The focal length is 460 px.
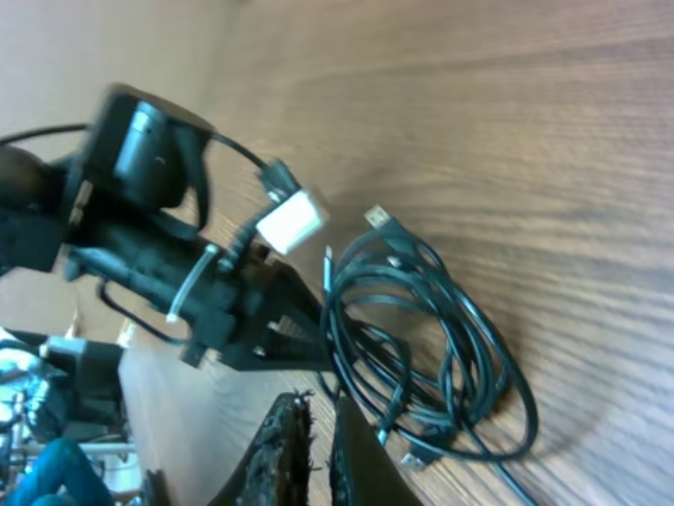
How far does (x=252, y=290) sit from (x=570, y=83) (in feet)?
0.750

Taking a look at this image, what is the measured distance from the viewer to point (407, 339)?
1.064 feet

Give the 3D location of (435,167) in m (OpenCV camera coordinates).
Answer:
(0.075, -0.064, 0.346)

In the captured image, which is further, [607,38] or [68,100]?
[68,100]

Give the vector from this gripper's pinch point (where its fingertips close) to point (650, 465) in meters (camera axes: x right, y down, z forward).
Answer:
(0.136, 0.056, 0.100)

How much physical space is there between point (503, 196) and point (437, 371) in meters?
0.120

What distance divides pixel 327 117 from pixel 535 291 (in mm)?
326

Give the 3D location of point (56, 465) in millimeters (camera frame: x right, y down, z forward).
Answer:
(-1190, 904, 1893)

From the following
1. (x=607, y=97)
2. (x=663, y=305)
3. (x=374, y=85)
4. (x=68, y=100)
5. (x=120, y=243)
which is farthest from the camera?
(x=68, y=100)

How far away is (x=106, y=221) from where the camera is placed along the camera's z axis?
0.942ft

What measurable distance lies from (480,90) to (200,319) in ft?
0.822

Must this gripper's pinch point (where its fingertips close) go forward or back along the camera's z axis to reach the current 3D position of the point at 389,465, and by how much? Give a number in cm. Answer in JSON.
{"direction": "back", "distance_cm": 2.9}

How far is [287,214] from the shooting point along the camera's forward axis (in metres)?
0.284

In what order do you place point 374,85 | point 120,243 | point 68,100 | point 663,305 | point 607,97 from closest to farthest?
point 663,305 < point 607,97 < point 120,243 < point 374,85 < point 68,100

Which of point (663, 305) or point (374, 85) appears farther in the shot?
point (374, 85)

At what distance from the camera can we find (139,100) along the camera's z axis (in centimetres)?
26.0

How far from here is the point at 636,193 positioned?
0.746 feet

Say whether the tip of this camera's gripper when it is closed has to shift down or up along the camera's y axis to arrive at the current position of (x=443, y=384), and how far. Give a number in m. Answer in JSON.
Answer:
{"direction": "down", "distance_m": 0.042}

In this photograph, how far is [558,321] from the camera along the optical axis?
24.3 cm

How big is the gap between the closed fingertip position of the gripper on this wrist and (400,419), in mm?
218

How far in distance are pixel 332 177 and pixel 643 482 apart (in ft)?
1.144

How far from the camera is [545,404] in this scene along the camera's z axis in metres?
0.237

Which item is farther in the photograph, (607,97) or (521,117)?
(521,117)

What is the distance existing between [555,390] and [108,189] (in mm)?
277

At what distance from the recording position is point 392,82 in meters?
0.422

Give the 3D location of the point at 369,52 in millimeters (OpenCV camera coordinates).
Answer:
(34, -207, 469)

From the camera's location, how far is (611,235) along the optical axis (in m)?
0.232
